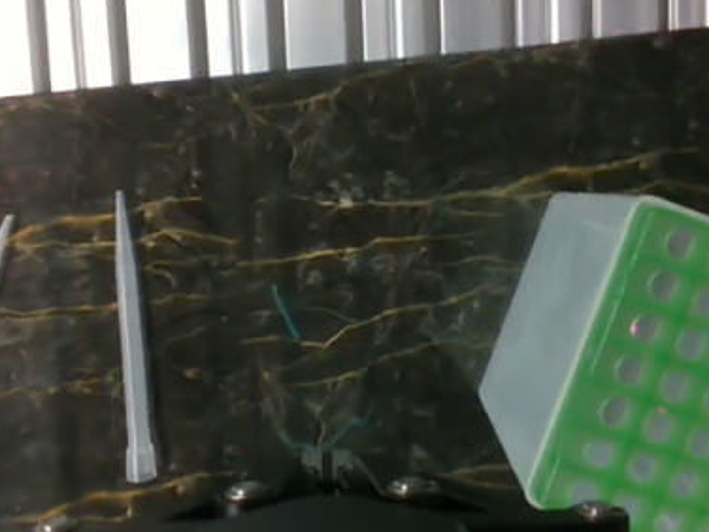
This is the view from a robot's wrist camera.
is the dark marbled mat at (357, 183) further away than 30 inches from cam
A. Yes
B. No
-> B
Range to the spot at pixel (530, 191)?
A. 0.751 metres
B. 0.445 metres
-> B
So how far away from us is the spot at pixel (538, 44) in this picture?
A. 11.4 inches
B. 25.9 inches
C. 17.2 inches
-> C
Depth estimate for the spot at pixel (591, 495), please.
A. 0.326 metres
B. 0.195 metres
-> A
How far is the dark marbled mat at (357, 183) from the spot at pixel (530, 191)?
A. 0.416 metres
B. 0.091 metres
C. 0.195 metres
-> B
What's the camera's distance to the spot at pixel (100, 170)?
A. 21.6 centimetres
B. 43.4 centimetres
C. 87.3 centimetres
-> B
